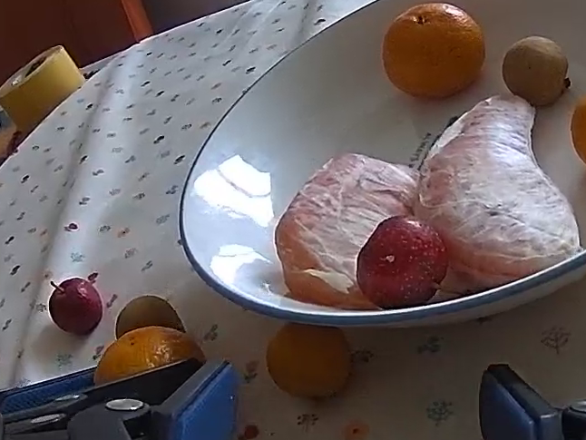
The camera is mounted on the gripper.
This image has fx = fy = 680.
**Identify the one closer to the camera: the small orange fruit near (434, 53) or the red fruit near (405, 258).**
red fruit

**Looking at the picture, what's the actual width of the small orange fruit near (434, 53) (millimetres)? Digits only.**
42

